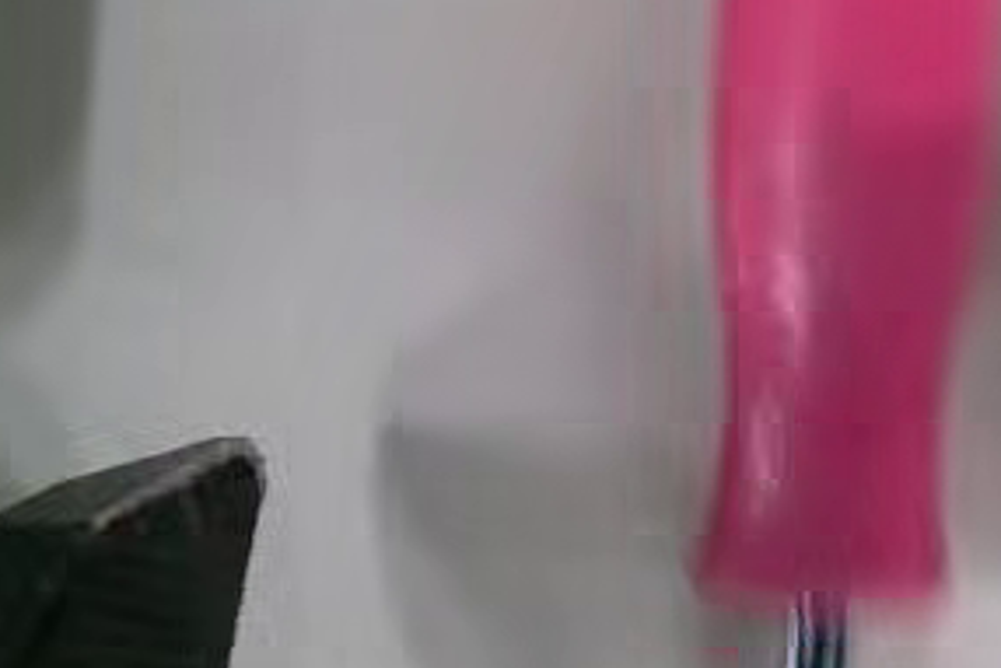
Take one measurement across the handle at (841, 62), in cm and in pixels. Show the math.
Real span: about 1.9 cm
Edge pixels: (719, 55), (995, 72)
Apparent span = sqrt((995 - 719)^2 + (72 - 55)^2) = 277 px
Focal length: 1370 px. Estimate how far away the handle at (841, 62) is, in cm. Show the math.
Depth = focal length * real span / apparent span = 1370 * 1.9 / 277 = 9.4 cm
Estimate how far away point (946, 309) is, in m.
0.10
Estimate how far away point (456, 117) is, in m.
0.11
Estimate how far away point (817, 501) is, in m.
0.09
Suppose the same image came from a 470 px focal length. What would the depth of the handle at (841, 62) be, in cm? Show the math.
Depth = focal length * real span / apparent span = 470 * 1.9 / 277 = 3.2 cm
